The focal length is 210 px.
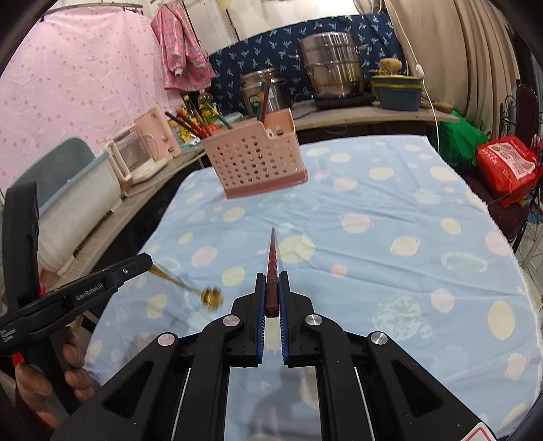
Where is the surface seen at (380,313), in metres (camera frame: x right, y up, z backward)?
(0.108, -0.085, -0.178)

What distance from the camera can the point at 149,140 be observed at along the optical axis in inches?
27.57

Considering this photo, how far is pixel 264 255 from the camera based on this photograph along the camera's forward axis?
0.966 ft

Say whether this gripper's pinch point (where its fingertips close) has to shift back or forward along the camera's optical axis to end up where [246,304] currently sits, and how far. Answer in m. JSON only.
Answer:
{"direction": "back", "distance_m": 0.039}

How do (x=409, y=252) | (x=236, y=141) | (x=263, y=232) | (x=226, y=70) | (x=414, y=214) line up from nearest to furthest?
(x=409, y=252) → (x=414, y=214) → (x=263, y=232) → (x=236, y=141) → (x=226, y=70)

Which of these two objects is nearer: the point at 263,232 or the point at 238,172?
the point at 263,232

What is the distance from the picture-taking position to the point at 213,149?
1.289 feet

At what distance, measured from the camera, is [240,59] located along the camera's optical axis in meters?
0.987

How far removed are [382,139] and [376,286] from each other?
471 mm

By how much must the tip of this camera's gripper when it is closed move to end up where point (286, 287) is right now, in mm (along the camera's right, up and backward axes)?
(6, 7, 27)

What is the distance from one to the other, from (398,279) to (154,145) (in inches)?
35.60

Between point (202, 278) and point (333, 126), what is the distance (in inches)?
27.78

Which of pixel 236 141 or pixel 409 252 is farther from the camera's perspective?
pixel 236 141

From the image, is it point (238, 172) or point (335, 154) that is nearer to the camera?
point (238, 172)

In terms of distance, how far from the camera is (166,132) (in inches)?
27.47

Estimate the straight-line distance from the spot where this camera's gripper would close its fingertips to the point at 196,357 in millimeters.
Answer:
79

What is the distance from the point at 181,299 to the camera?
27.1cm

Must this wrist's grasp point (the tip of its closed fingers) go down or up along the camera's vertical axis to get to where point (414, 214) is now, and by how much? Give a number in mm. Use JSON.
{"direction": "up", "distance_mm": 57}

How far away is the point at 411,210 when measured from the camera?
0.265m

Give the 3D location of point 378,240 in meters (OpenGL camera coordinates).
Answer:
(0.137, -0.016, -0.249)

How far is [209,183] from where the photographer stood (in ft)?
1.907

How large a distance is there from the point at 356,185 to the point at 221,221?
0.263m

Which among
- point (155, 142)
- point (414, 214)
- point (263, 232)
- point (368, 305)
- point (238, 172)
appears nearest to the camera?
point (368, 305)

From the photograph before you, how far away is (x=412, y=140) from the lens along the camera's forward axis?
451 mm

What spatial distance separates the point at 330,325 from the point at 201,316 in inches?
8.57

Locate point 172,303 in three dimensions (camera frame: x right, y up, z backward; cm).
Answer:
(-14.8, -11.0, -27.1)

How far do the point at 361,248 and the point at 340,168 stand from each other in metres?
0.228
